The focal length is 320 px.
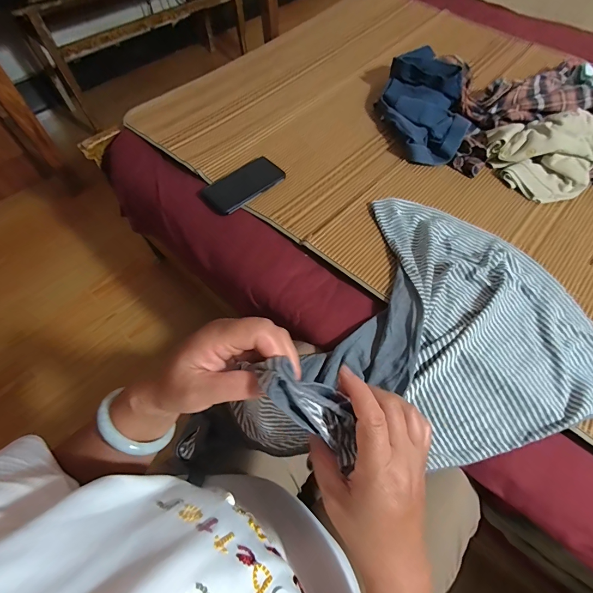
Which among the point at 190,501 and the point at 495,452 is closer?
the point at 190,501

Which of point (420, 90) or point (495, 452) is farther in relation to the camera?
point (420, 90)

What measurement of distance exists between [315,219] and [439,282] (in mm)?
237

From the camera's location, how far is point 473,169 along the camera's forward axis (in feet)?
2.08

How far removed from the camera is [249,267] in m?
0.55

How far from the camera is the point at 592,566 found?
35.4 centimetres

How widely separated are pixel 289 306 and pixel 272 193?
24.0 centimetres

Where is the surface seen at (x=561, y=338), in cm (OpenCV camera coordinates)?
(38.8, 6.1, 46.3)

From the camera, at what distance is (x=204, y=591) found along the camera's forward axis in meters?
0.20

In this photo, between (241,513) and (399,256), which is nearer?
(241,513)

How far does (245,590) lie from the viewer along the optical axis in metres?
0.22

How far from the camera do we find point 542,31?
0.94 m

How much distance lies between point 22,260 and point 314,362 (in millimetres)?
1254

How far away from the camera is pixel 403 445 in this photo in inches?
9.70

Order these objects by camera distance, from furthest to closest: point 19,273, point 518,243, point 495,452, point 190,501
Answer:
point 19,273 → point 518,243 → point 495,452 → point 190,501

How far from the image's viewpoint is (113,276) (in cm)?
106.7

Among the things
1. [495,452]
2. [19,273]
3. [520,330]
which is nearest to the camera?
[495,452]

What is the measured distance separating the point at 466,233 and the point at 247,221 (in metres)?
0.40

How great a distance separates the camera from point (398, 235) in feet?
1.83

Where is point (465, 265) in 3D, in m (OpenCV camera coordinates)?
(0.274, -0.051, 0.513)

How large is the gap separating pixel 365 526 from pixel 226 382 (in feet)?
0.47

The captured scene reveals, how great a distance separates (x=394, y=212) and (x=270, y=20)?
46.47 inches

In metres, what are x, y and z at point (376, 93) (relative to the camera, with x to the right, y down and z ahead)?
(0.195, -0.493, 0.767)
